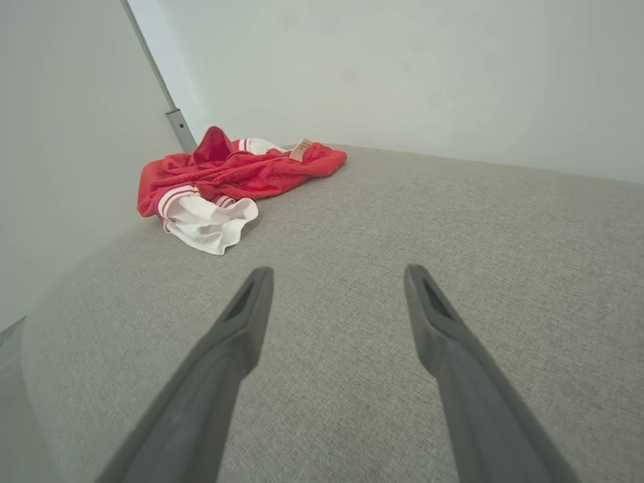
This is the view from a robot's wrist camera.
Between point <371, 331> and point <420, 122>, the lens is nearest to point <371, 331>.
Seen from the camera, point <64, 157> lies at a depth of 87 cm.
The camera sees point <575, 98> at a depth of 41 cm.
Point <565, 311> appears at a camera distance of 18 cm.
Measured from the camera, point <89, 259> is 45 cm away.
